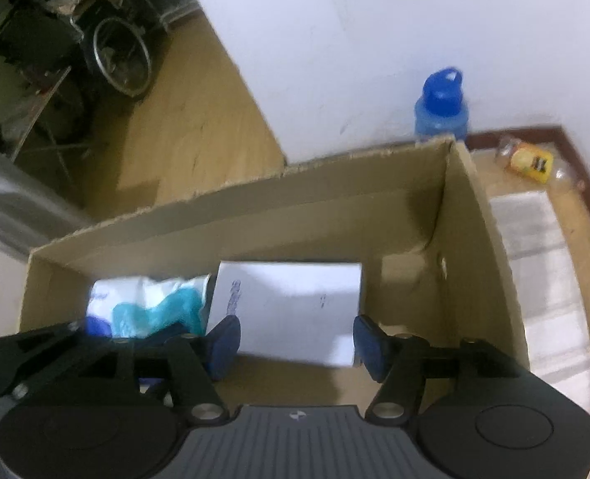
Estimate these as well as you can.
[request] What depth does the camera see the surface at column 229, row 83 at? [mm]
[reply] Close to 1159mm.
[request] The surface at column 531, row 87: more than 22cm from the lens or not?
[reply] Yep
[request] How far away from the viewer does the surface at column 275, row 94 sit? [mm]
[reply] Somewhere near 568mm.
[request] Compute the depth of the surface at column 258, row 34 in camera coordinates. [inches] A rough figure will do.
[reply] About 18in from the camera.
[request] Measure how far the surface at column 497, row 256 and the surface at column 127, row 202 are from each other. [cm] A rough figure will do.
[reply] 119cm or so.
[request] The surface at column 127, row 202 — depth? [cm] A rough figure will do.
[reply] Roughly 105cm from the viewpoint.
